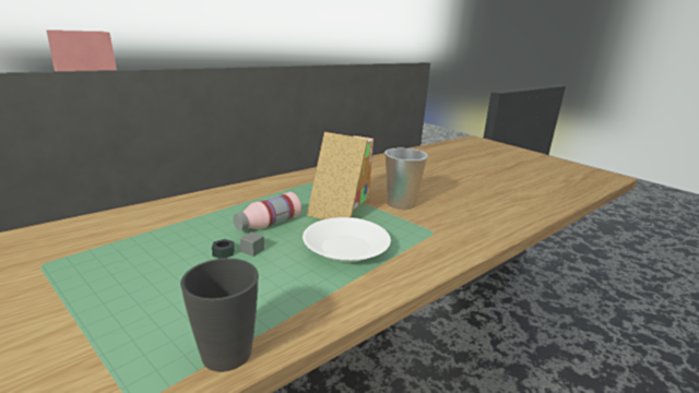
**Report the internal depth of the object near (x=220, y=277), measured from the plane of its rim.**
about 9.6 centimetres

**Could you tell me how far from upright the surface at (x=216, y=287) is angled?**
about 6 degrees

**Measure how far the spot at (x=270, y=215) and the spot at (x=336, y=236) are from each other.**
about 12.3 centimetres

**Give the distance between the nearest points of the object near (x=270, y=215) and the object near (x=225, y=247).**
about 4.1 centimetres

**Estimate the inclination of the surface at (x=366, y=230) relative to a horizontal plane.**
about 34 degrees

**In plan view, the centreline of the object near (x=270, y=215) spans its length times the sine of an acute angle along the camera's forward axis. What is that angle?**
about 46 degrees

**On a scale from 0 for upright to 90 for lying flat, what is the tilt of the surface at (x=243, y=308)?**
about 5 degrees

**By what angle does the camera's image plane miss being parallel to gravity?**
about 23 degrees

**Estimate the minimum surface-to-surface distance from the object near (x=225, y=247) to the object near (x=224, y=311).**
about 17.5 centimetres

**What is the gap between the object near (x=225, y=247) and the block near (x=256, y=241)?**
about 1.1 centimetres

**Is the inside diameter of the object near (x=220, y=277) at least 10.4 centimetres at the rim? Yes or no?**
no

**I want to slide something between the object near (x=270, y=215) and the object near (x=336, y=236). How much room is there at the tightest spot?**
about 6.1 centimetres

